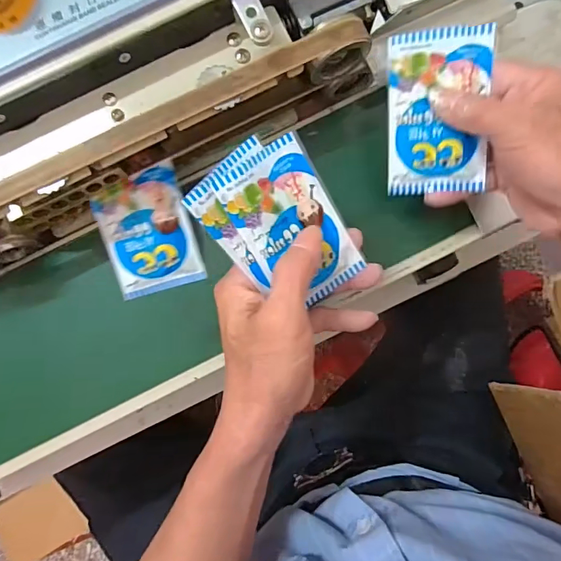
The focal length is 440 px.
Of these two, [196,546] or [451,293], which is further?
[451,293]

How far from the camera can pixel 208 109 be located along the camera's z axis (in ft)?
0.962

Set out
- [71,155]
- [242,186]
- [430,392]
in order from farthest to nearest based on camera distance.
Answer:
[430,392] > [71,155] > [242,186]

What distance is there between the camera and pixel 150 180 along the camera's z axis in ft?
1.139

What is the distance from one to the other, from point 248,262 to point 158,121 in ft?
0.372

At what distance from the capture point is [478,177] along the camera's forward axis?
30.8cm

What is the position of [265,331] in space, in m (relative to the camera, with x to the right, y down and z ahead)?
(-0.008, 0.029, 0.253)

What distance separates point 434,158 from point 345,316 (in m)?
0.127

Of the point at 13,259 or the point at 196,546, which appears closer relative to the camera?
the point at 196,546

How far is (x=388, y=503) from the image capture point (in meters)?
0.333

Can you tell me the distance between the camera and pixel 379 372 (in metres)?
0.580

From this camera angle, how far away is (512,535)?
0.268 m

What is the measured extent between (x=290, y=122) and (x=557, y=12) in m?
0.245

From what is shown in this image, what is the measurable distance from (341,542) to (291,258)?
0.194 metres

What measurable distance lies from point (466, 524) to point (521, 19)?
0.398 meters

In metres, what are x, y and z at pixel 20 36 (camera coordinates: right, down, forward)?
(-0.157, -0.148, 0.267)

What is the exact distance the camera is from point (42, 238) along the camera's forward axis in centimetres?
37.7

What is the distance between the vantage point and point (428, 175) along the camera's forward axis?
31.3cm

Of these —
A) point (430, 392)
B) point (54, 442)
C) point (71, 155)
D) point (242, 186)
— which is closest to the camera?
point (242, 186)

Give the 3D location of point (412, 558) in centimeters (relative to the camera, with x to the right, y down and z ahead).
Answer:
(7.8, 16.4, 26.1)

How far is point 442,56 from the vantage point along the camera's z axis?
292 millimetres

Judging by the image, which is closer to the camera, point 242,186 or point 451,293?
point 242,186

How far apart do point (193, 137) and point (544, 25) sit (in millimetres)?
307
